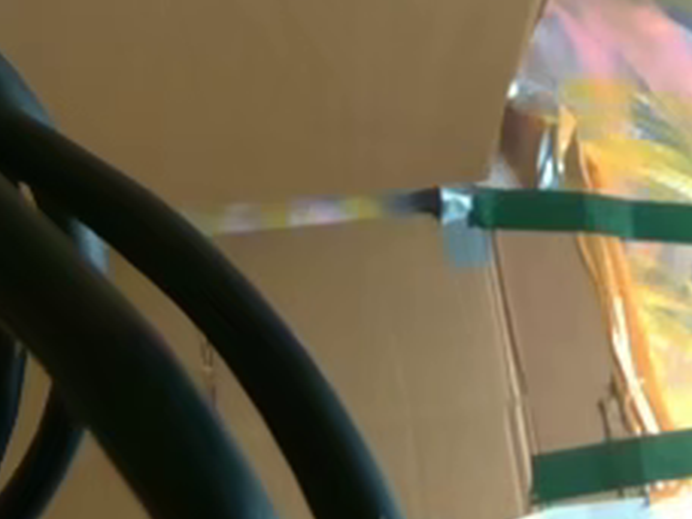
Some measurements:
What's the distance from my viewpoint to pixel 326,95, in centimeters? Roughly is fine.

~81 centimeters

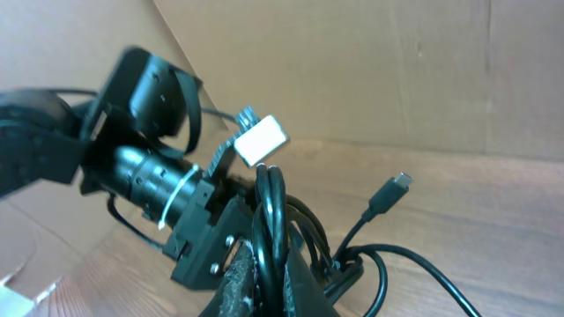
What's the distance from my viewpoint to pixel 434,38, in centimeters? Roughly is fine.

~47 centimeters

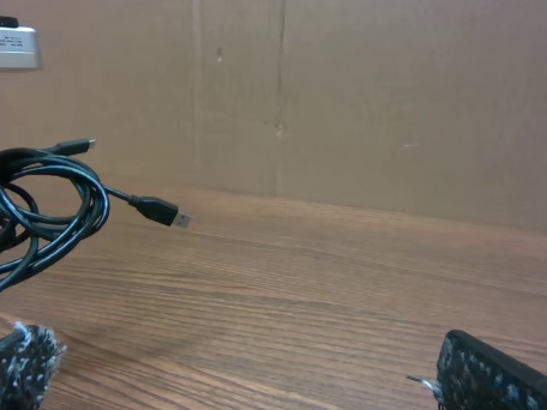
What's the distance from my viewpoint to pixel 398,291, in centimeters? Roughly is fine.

~43 centimeters

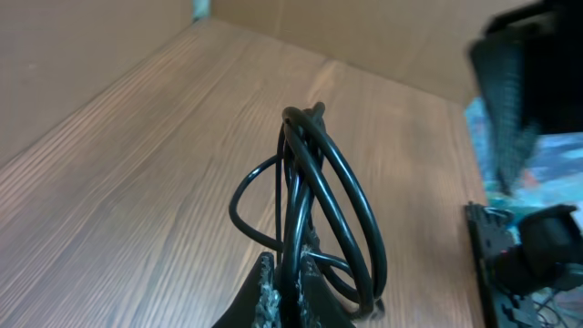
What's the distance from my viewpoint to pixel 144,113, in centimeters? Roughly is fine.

~55 centimeters

